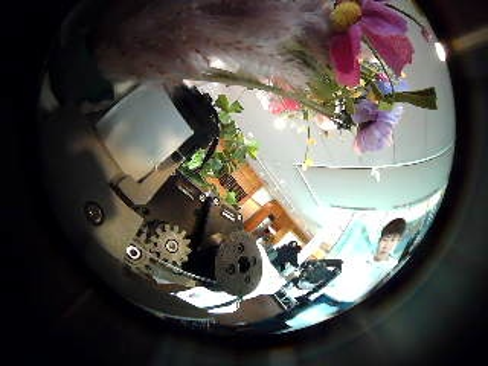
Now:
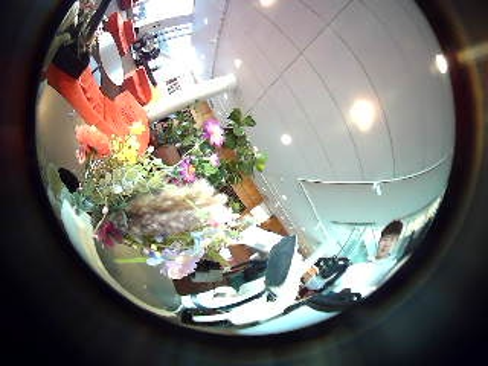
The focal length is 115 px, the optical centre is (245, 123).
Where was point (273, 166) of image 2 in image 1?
[269, 153]
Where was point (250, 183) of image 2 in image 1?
[249, 169]
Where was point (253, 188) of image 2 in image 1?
[252, 173]
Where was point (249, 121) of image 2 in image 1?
[237, 107]
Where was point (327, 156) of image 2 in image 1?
[322, 140]
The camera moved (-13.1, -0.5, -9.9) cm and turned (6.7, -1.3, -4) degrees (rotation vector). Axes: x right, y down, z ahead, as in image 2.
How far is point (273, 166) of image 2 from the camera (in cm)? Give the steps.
Match in image 1: (269, 153)
Lens distortion: small
With the camera's turn undone = (269, 153) rotated by (-6.7, 1.3, 4) degrees = (270, 170)
Disparity in y = 170 - 166 = 4 px, too small to triangulate
Depth by eye ≈ 352.6 cm
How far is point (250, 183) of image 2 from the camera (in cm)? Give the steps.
Match in image 1: (249, 169)
Lens distortion: small
With the camera's turn undone = (249, 169) rotated by (-6.7, 1.3, 4) degrees = (248, 186)
Disparity in y = 186 - 183 = 3 px, too small to triangulate
Depth by eye ≈ 609.0 cm
